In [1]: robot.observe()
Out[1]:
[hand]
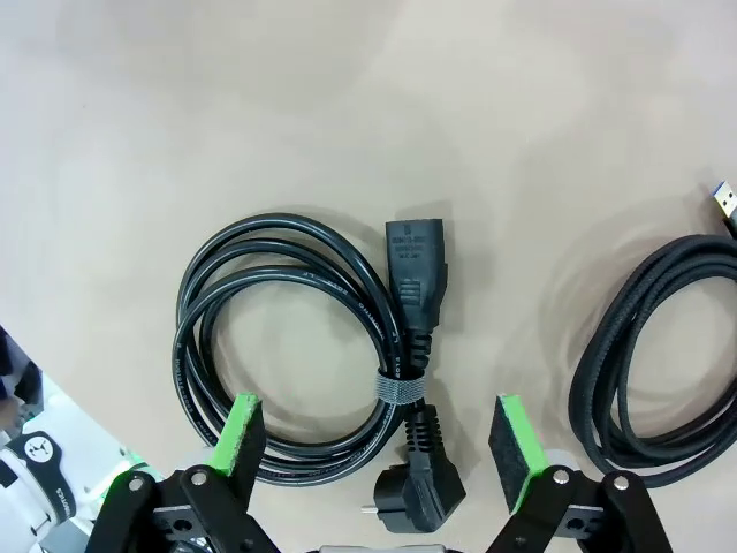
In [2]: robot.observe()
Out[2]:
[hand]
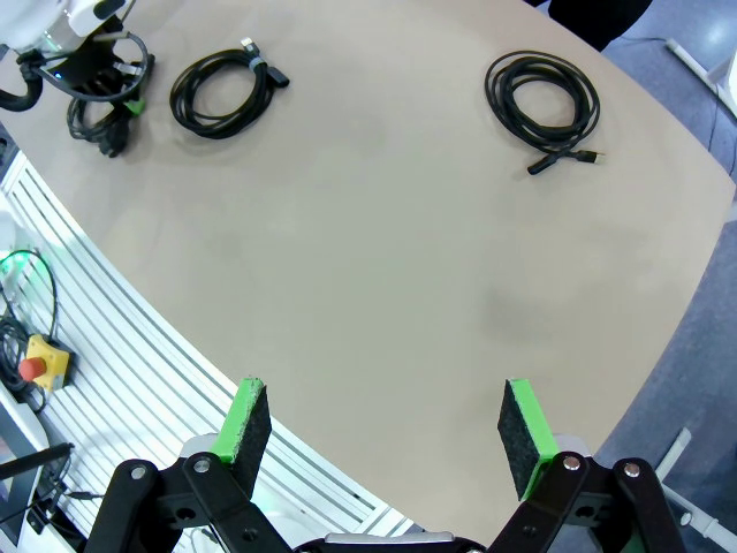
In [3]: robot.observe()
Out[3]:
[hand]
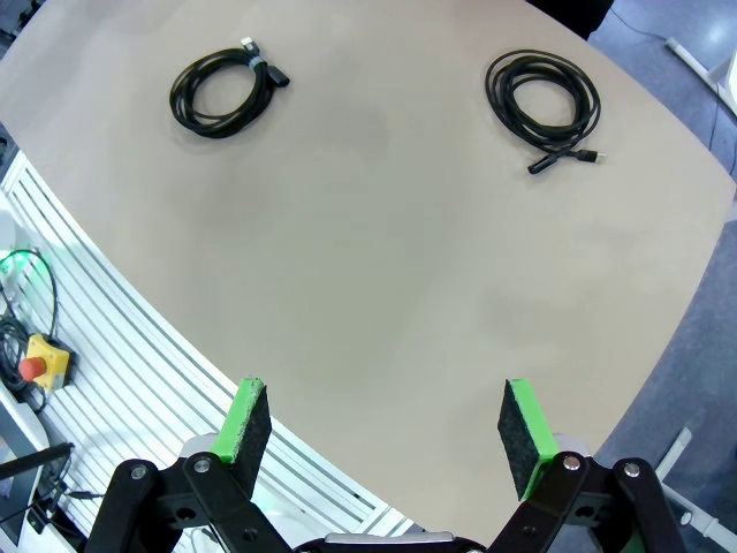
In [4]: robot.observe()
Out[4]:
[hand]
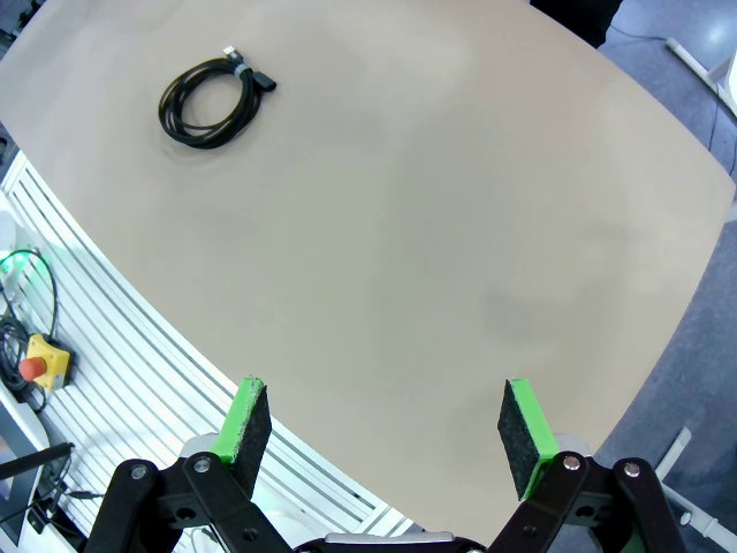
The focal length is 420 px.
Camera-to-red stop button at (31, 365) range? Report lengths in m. 0.511
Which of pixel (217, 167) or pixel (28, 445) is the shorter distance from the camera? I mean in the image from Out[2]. pixel (217, 167)
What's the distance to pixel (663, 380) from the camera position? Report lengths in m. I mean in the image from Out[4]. 1.213
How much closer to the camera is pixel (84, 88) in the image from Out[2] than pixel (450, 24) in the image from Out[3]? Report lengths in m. 0.083
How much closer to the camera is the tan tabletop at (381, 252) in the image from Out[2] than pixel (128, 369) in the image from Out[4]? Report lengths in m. 0.166
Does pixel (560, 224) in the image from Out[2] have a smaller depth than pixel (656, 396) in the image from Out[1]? nope
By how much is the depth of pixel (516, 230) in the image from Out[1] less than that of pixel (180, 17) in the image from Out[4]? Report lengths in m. 0.309
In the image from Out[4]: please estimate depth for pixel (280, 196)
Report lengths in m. 0.442
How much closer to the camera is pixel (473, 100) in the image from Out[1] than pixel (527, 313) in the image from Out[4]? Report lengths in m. 0.263
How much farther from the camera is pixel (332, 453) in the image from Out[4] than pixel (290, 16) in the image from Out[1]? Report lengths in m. 0.264
